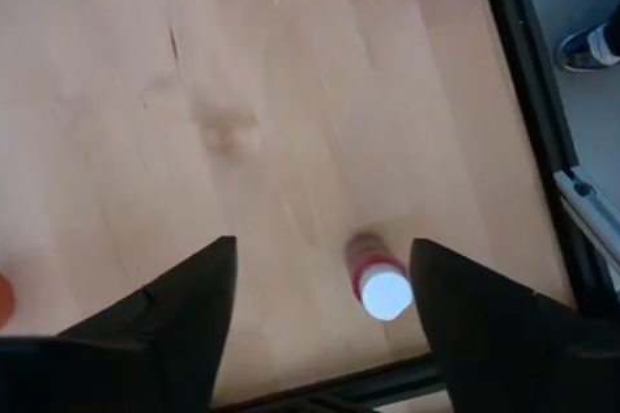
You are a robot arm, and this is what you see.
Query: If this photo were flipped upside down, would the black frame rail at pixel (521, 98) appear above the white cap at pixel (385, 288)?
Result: no
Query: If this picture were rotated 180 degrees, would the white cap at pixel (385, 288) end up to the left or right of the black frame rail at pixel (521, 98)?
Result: right
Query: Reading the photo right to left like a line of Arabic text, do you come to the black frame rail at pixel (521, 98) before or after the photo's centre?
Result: before
